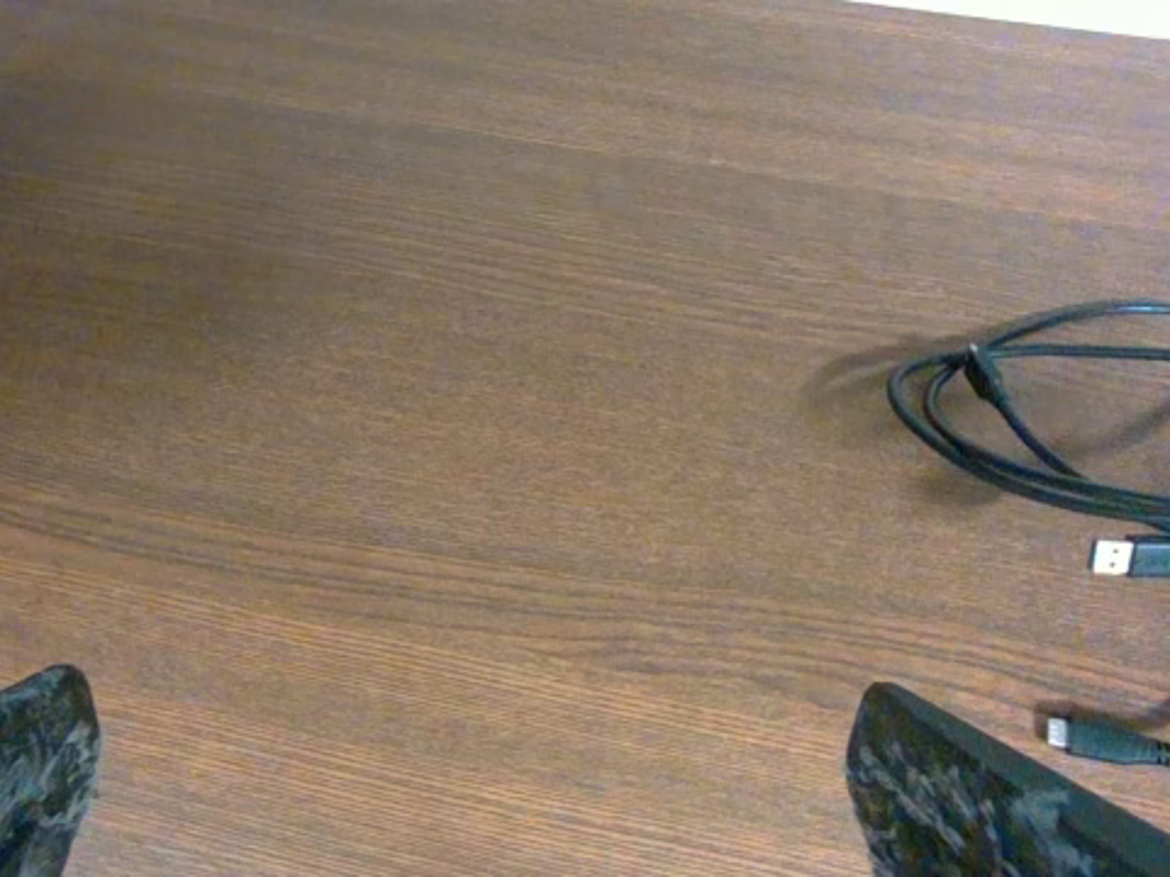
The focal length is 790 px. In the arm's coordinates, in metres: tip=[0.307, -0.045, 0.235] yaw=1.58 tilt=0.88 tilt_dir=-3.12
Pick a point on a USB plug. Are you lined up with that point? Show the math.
USB plug: pixel (1137, 559)
Spot straight below the gripper: (495, 769)
Gap right in the image ~ 0.285 m
Gap up in the image ~ 0.086 m
Image right, in the arm's axes = (cos(yaw), sin(yaw)) = (cos(1.58), sin(1.58)) = (-0.009, 1.000)
Image up, in the arm's axes = (-sin(yaw), cos(yaw)) = (-1.000, -0.009)
Move = gap right * image right + gap up * image up = 0.285 * (-0.009, 1.000) + 0.086 * (-1.000, -0.009) = (-0.089, 0.284) m
Target = tip + move = (0.307, -0.045) + (-0.089, 0.284) = (0.218, 0.239) m
Length of the move = sqrt((-0.089)**2 + 0.284**2) = 0.298 m
Lined up (within 0.02 m)? 0.298 >= 0.02, so no
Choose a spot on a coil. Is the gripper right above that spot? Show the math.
Coil: pixel (1073, 417)
Spot straight below the gripper: (495, 769)
Gap right in the image ~ 0.276 m
Gap up in the image ~ 0.155 m
Image right, in the arm's axes = (cos(yaw), sin(yaw)) = (cos(1.58), sin(1.58)) = (-0.009, 1.000)
Image up, in the arm's axes = (-sin(yaw), cos(yaw)) = (-1.000, -0.009)
Move = gap right * image right + gap up * image up = 0.276 * (-0.009, 1.000) + 0.155 * (-1.000, -0.009) = (-0.157, 0.275) m
Target = tip + move = (0.307, -0.045) + (-0.157, 0.275) = (0.150, 0.230) m
Length of the move = sqrt((-0.157)**2 + 0.275**2) = 0.317 m
Lined up (within 0.02 m)? 0.317 >= 0.02, so no
